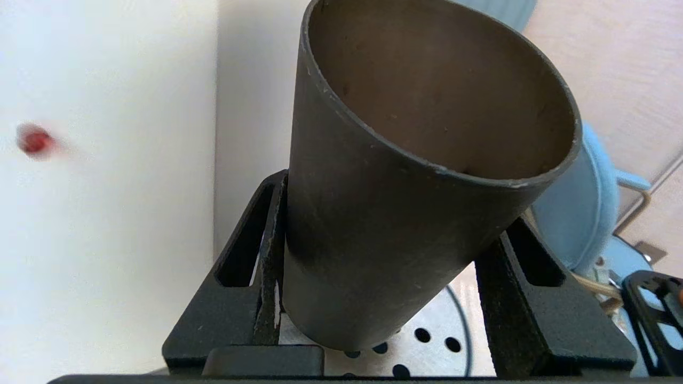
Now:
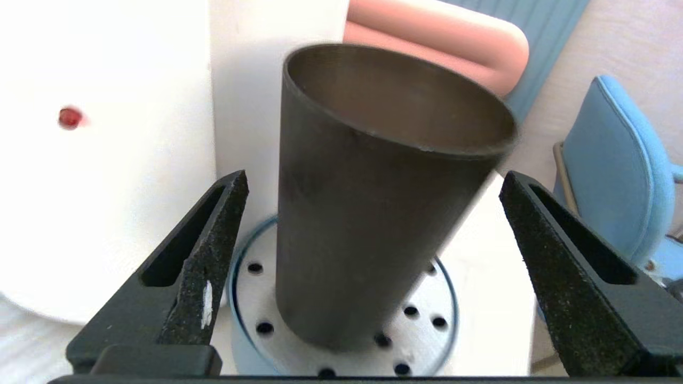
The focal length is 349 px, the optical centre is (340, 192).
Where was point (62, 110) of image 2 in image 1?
[24, 129]
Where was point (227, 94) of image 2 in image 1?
[233, 107]
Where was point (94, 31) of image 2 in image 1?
[76, 29]
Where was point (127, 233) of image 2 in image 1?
[103, 275]
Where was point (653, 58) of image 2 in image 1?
[584, 71]
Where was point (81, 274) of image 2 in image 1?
[37, 328]
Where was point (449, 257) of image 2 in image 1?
hidden
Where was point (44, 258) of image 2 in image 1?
out of view
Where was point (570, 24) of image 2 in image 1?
hidden
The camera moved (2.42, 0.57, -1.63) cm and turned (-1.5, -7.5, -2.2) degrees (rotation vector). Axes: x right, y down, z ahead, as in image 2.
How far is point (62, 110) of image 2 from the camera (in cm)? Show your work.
Same point in image 1: (24, 129)
Lens distortion: small
Without the rotation = (24, 129) rotated by (1.5, 7.5, 2.2) degrees = (100, 116)
Disparity in x = 100 - 62 = 38 px
Pixels from centre = 100 - 340 = -240 px
Depth = (focal length · move right - pixels from centre · move ahead) / disparity = (349 · 2.42 - (-240) · (-1.63)) / 38 = (844.58 - 391.2) / 38 = 453.38 / 38 = 11.9 cm
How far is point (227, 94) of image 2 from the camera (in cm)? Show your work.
Same point in image 1: (233, 107)
Lens distortion: small
Without the rotation = (233, 107) rotated by (1.5, 7.5, 2.2) degrees = (284, 97)
Disparity in x = 284 - 227 = 57 px
Pixels from centre = 284 - 340 = -56 px
Depth = (focal length · move right - pixels from centre · move ahead) / disparity = (349 · 2.42 - (-56) · (-1.63)) / 57 = (844.58 - 91.28) / 57 = 753.3 / 57 = 13.2 cm
